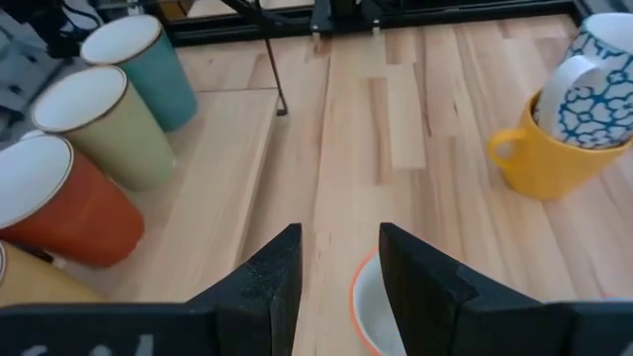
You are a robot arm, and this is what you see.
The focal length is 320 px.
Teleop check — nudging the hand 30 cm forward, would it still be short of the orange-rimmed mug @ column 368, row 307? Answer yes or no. no
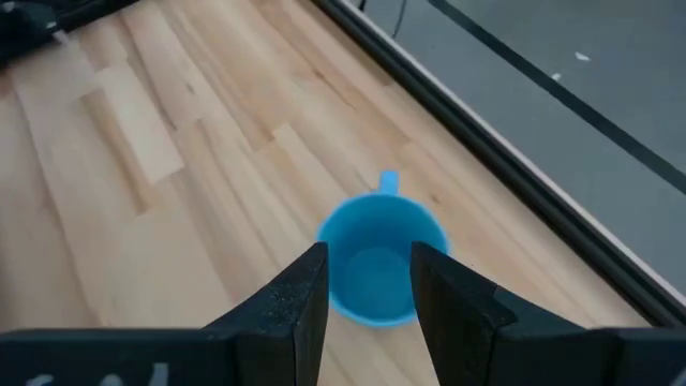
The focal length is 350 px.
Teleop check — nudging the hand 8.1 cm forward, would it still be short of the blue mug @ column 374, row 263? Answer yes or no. yes
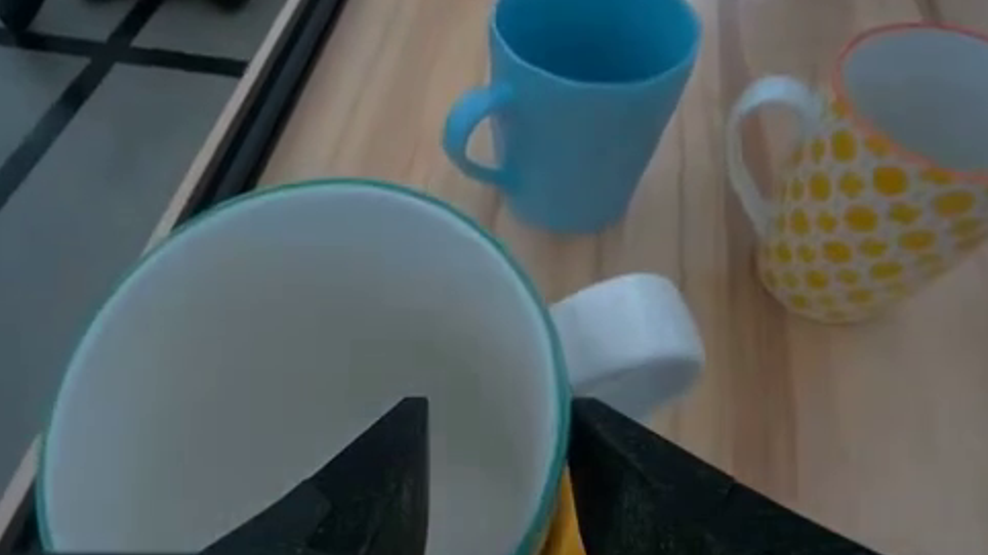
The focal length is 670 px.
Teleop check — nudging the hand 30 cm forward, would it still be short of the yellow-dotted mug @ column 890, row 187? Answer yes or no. no
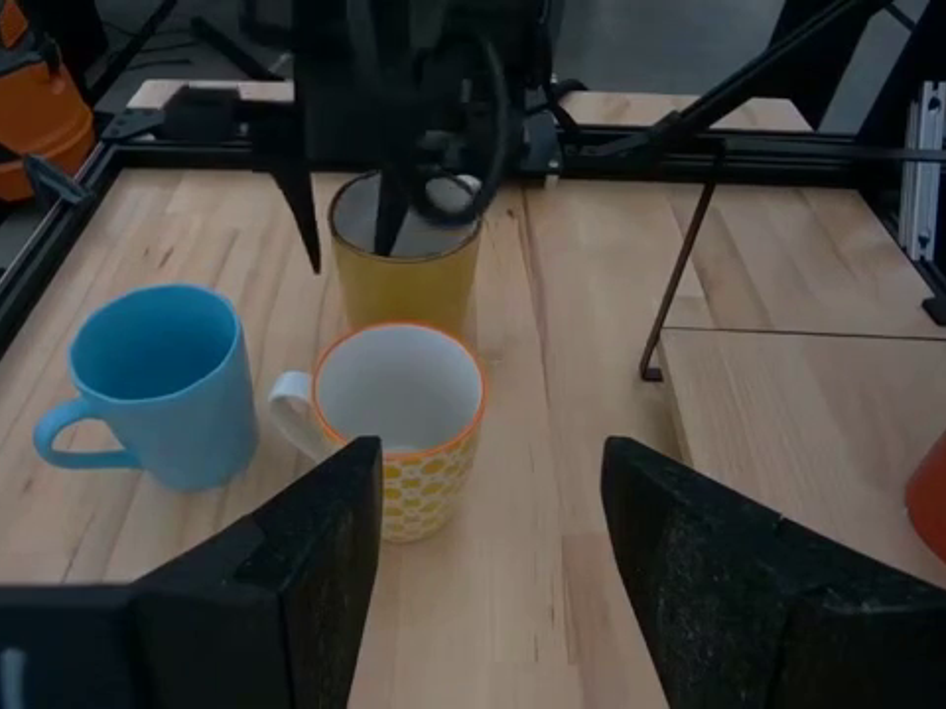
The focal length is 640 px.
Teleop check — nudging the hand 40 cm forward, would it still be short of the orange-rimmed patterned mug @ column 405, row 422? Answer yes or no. no
